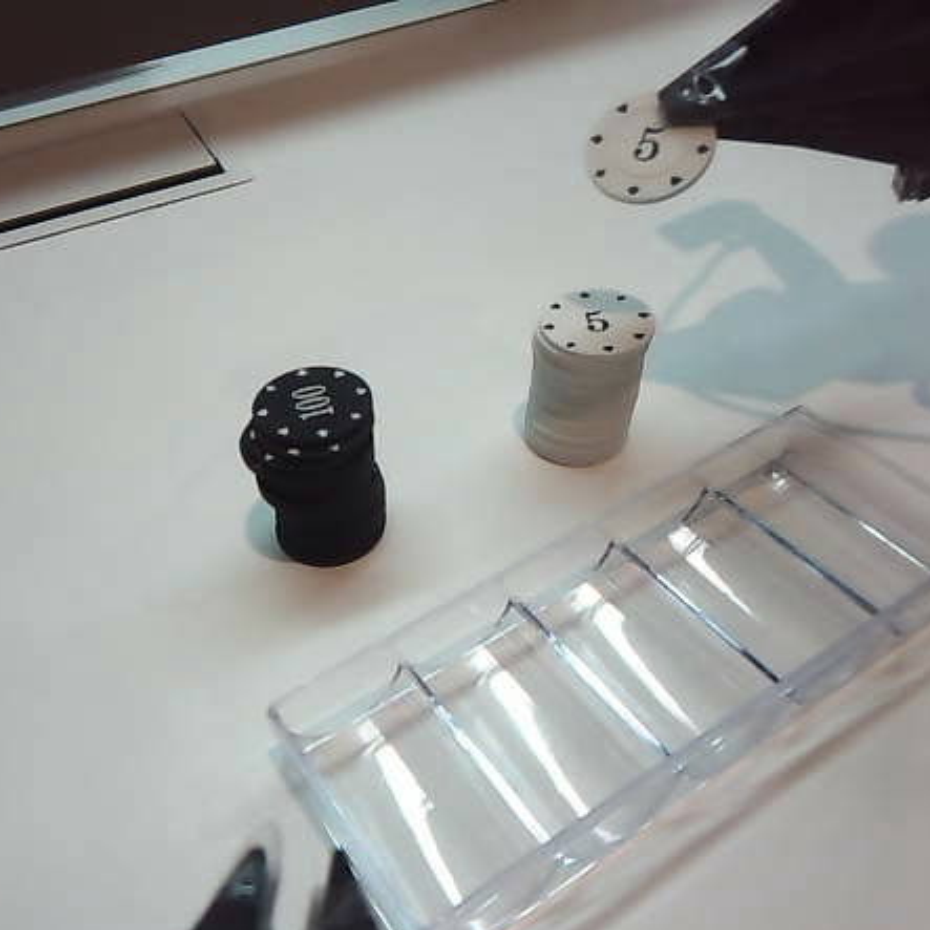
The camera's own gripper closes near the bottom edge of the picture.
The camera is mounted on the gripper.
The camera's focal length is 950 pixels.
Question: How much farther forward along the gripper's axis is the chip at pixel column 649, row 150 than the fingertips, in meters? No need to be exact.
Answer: 0.24 m.

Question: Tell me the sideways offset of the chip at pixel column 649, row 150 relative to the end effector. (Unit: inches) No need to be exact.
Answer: Right: 3 in.

